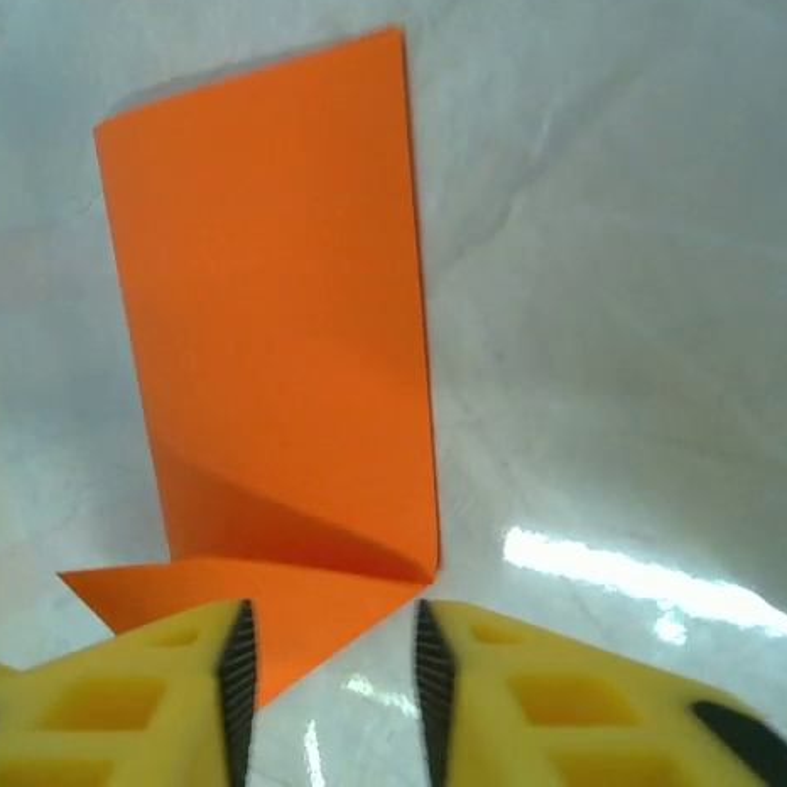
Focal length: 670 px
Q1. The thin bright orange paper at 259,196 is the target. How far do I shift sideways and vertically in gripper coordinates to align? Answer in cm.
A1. It's 1.6 centimeters to the left and 4.5 centimeters up.

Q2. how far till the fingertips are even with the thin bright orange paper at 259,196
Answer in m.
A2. 0.079 meters.

